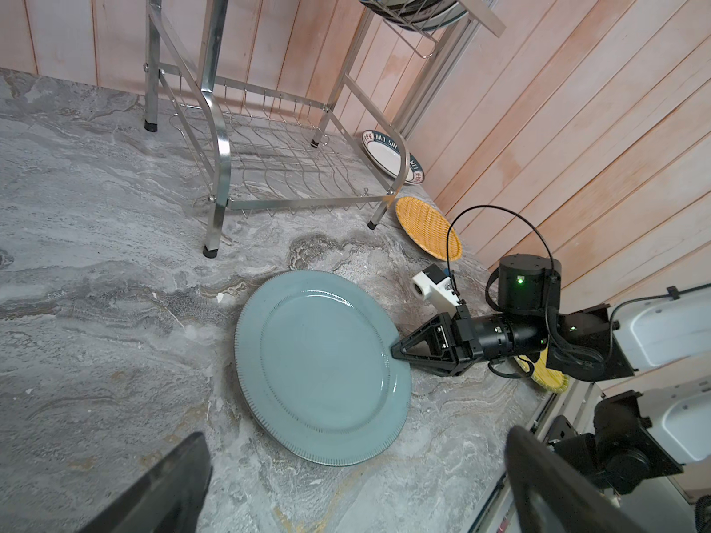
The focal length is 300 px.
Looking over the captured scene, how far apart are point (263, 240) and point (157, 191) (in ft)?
0.456

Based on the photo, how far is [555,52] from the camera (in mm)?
642

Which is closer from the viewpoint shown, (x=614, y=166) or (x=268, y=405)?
(x=268, y=405)

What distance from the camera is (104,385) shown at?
9.60 inches

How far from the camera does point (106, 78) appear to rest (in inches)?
17.90

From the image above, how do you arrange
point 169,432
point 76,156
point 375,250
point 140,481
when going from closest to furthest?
point 140,481 → point 169,432 → point 76,156 → point 375,250

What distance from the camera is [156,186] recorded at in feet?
1.262

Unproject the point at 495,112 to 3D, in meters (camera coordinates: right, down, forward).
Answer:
(0.345, -0.355, 0.742)

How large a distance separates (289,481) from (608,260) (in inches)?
28.39

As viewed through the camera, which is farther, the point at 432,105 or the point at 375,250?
the point at 432,105

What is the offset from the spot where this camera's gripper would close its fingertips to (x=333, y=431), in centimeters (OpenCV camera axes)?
(-2.4, 10.9, 21.4)

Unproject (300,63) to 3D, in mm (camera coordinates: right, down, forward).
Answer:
(-110, -382, 610)

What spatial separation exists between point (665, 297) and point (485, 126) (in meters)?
0.580

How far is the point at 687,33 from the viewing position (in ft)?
1.692

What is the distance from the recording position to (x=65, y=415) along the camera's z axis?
223 mm

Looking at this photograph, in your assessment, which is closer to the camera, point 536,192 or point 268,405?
point 268,405

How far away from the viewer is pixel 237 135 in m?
0.529

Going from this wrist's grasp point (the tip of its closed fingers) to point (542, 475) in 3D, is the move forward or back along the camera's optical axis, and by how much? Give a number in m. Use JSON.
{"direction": "back", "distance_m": 0.021}

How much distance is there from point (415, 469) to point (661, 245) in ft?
2.049

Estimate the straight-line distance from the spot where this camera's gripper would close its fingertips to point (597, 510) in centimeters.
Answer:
6.0

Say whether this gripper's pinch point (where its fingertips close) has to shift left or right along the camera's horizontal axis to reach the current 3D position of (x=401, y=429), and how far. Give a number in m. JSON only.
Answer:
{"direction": "right", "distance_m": 0.053}

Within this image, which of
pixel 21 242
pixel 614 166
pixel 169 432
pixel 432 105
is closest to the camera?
pixel 169 432

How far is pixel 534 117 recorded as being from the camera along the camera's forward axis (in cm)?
68.6

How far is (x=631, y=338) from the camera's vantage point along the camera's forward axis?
1.004ft

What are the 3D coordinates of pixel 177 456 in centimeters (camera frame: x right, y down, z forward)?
(-4.8, 4.8, 8.0)

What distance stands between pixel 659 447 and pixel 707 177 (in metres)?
0.474

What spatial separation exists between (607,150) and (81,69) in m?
0.919
